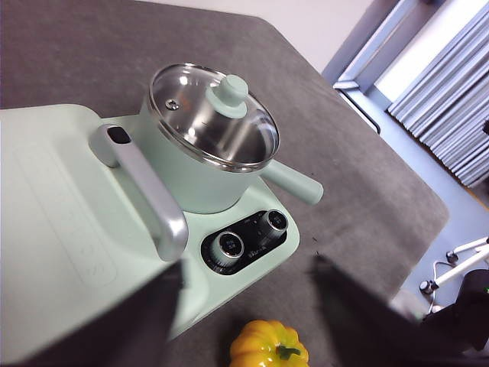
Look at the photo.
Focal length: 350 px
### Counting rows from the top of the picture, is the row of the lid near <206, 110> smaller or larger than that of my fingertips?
The row number is smaller for the lid near <206, 110>.

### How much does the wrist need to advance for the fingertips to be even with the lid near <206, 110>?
That'd be 26.0 cm.

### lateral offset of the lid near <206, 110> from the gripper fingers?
It comes to 4.7 cm left.

